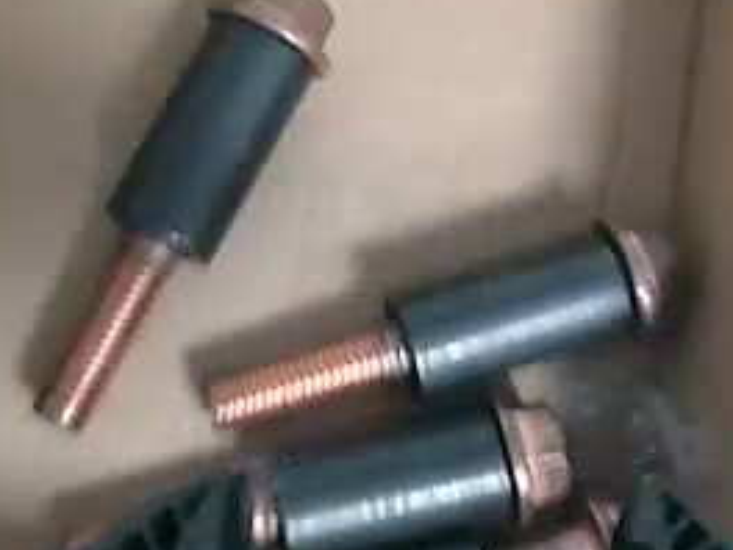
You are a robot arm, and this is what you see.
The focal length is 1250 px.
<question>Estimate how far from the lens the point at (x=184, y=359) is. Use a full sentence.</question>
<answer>From the look of it, the point at (x=184, y=359) is 197 mm from the camera.</answer>
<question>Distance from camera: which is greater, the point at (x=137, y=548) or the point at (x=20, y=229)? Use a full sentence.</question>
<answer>Between the point at (x=137, y=548) and the point at (x=20, y=229), the object deeper in the scene is the point at (x=20, y=229).</answer>
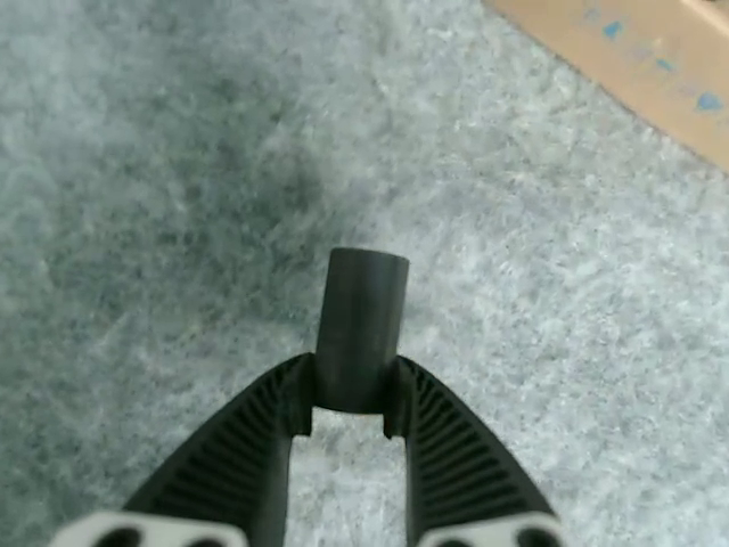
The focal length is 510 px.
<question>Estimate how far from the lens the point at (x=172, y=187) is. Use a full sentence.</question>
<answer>From the look of it, the point at (x=172, y=187) is 169 mm from the camera.</answer>
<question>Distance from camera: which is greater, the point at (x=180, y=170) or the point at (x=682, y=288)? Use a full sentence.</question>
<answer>Between the point at (x=180, y=170) and the point at (x=682, y=288), the object deeper in the scene is the point at (x=682, y=288).</answer>
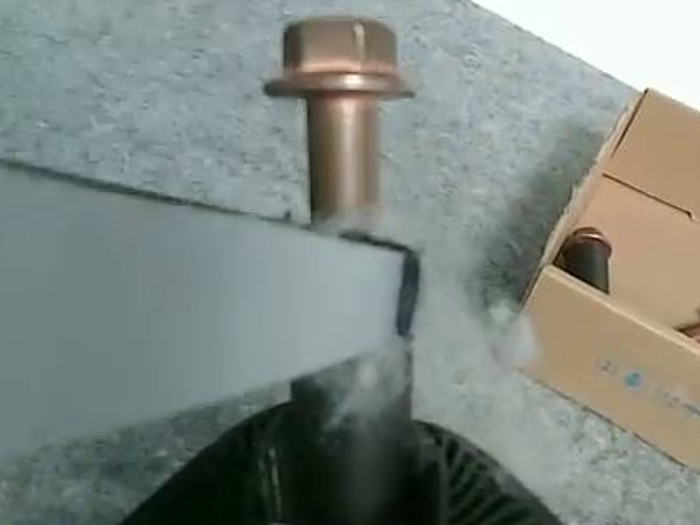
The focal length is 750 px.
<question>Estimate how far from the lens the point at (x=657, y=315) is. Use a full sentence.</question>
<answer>From the look of it, the point at (x=657, y=315) is 330 mm from the camera.</answer>
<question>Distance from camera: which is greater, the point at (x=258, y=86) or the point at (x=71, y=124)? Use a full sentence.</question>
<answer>Between the point at (x=258, y=86) and the point at (x=71, y=124), the object deeper in the scene is the point at (x=258, y=86).</answer>
